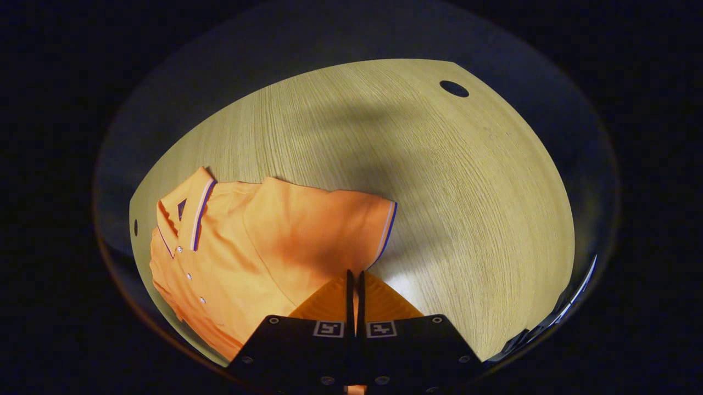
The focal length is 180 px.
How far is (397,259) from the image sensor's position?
145 millimetres

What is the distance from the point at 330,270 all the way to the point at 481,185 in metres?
0.184

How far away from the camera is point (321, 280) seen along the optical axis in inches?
5.62

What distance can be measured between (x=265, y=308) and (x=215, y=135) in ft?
0.960

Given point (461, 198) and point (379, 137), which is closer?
point (461, 198)

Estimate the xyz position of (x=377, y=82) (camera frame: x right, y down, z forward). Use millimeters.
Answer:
(38, -203, 203)

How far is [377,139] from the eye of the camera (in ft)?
0.578

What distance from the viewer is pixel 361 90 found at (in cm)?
19.9

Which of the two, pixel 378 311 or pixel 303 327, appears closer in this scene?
pixel 303 327

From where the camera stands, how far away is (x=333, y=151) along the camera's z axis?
0.577 ft

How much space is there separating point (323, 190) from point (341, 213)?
31mm

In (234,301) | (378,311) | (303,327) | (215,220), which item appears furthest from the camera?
(215,220)

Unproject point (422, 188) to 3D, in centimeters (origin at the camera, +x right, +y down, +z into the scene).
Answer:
(6.7, -1.5, 15.9)

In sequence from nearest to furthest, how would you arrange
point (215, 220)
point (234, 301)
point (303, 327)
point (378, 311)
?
1. point (303, 327)
2. point (378, 311)
3. point (234, 301)
4. point (215, 220)

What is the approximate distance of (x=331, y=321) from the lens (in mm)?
68

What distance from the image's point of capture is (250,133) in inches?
7.72

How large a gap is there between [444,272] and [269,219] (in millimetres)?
178

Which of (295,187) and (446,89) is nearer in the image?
(295,187)

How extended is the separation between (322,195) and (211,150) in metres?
0.211

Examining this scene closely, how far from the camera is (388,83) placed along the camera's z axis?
0.200 m

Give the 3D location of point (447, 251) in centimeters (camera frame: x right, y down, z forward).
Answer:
(8.8, 5.2, 14.2)

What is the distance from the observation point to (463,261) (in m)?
0.137

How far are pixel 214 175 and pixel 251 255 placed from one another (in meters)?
0.140
